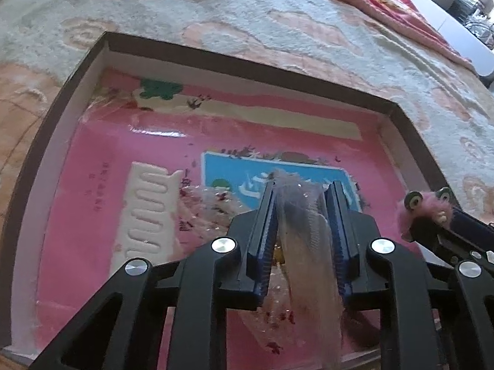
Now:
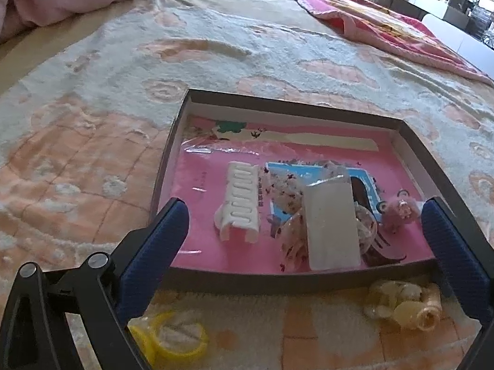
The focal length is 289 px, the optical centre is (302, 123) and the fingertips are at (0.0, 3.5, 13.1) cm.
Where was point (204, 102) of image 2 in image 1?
[126, 51]
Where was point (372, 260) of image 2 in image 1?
[355, 329]
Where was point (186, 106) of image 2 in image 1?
[98, 57]
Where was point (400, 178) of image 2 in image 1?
[388, 184]
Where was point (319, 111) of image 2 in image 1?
[287, 77]
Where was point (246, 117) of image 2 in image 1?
[184, 76]
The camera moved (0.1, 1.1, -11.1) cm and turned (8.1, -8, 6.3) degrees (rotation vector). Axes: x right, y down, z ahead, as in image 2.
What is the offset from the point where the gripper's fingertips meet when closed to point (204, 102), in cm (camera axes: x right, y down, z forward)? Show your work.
In image 1: (126, 51)
Lens distortion: too large to triangulate
Depth by eye ≈ 32.9 cm
Right of the camera ≈ -11.8 cm
Down from the camera ≈ -2.5 cm
From the fingertips = (right, down, depth) − fingertips = (-11.8, -2.5, 32.9) − (0.0, 3.5, 13.1) = (-11.8, -6.0, 19.8) cm
If I closed now, would that point be between the fingertips? no
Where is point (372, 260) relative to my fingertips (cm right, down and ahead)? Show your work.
In image 1: (355, 329)
Lens distortion: too large to triangulate
Depth by eye ≈ 21.9 cm
Right of the camera ≈ 5.9 cm
Down from the camera ≈ 11.7 cm
From the fingertips = (right, down, depth) − fingertips = (5.9, 11.7, 21.9) − (0.0, 3.5, 13.1) = (5.9, 8.2, 8.8) cm
If I closed now, would that point be between the fingertips? no
